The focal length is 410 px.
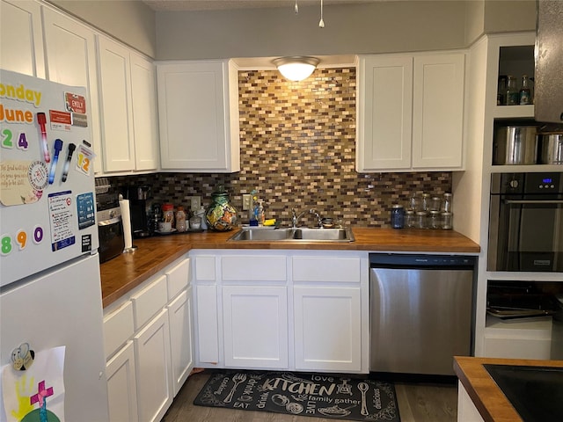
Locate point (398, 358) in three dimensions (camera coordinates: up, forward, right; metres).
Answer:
(-0.91, 2.55, 0.73)

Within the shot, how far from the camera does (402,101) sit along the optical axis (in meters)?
2.65

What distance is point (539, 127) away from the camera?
238 centimetres

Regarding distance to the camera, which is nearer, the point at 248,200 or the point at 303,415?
the point at 303,415

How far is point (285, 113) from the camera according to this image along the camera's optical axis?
308 centimetres

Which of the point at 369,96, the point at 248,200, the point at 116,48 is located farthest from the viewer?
the point at 248,200

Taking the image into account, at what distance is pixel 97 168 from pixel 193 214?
1.17m

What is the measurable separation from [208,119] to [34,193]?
1.85m

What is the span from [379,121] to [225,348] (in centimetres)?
178

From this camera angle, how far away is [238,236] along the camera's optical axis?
114 inches

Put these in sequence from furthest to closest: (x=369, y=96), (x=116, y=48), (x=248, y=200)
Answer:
(x=248, y=200), (x=369, y=96), (x=116, y=48)

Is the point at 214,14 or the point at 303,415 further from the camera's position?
the point at 214,14

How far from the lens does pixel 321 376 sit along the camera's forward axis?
268cm

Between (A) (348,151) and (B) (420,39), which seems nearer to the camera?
(B) (420,39)

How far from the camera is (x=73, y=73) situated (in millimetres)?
1845

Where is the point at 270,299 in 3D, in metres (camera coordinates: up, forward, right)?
(-0.56, 2.60, -0.07)

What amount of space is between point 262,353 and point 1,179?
2053 millimetres

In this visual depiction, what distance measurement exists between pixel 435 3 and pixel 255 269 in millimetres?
1998

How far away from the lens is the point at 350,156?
10.1 feet

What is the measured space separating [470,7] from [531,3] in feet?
1.15

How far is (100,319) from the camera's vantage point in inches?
54.2

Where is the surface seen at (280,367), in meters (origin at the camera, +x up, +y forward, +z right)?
(-1.01, 2.66, -0.01)

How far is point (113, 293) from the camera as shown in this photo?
1.64 metres
